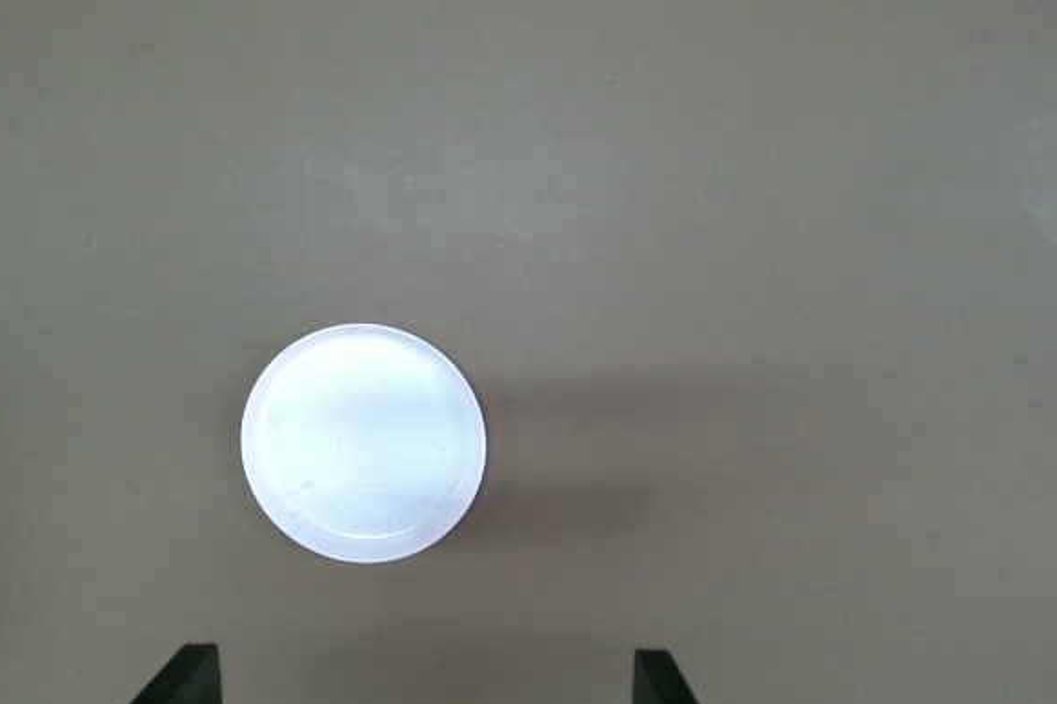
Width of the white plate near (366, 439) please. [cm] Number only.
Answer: 18.6
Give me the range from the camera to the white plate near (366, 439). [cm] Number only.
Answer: 54.6
